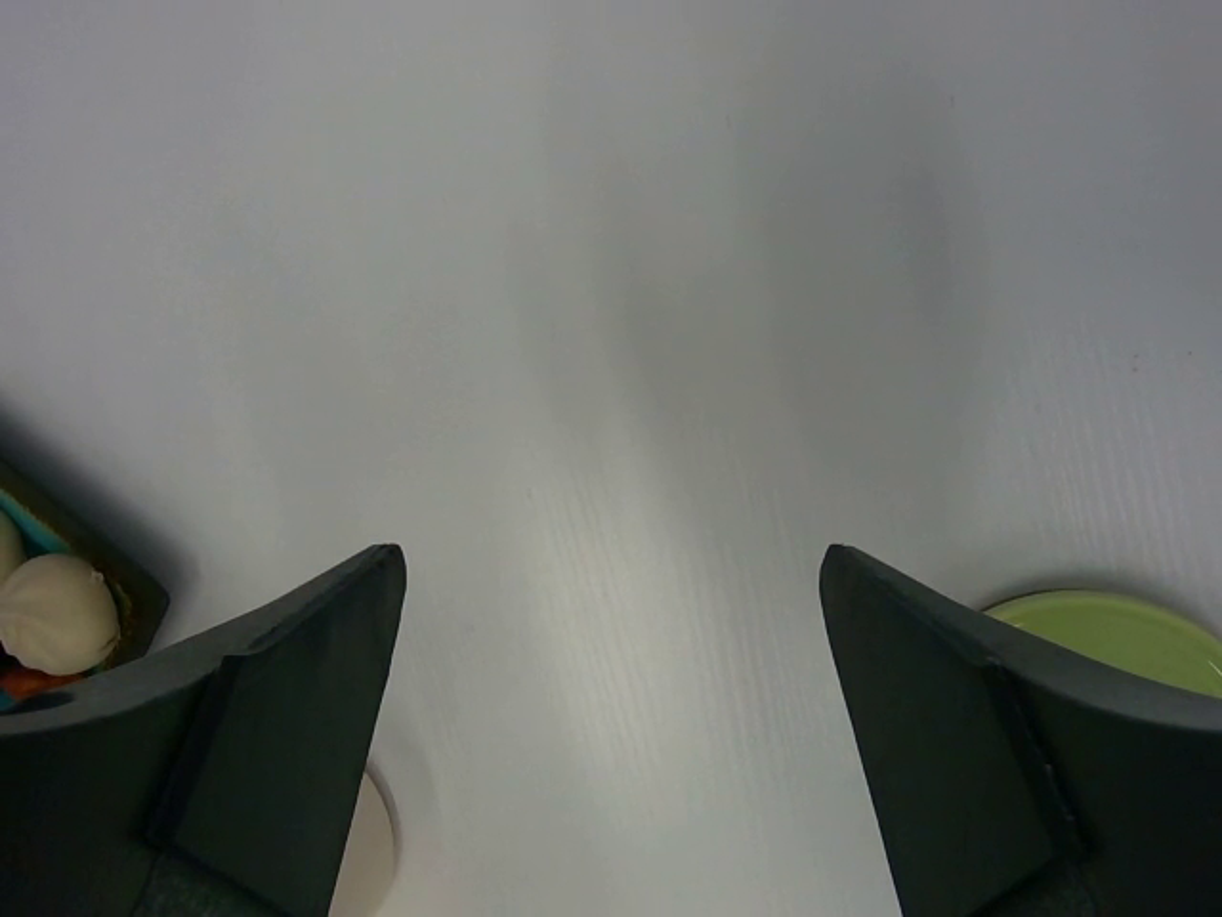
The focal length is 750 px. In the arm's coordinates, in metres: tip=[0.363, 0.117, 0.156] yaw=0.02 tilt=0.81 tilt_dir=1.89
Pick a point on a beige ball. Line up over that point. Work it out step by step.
Beige ball: pixel (58, 606)
Where the gripper would land: (728, 480)
Offset right in the picture ≈ -0.301 m
Offset up in the picture ≈ -0.062 m
Picture right, in the arm's axes = (cos(yaw), sin(yaw)) = (cos(0.02), sin(0.02)) = (1.000, 0.020)
Picture up, in the arm's axes = (-sin(yaw), cos(yaw)) = (-0.020, 1.000)
Move = offset right × picture right + offset up × picture up = -0.301 × (1.000, 0.020) + (-0.062) × (-0.020, 1.000) = (-0.300, -0.068) m
Goal = tip + move = (0.363, 0.117) + (-0.300, -0.068) = (0.063, 0.049) m
Length of the move = √((-0.300)² + (-0.068)²) = 0.308 m
Lined up already (within 0.02 m)? 0.308 ≥ 0.02, so no
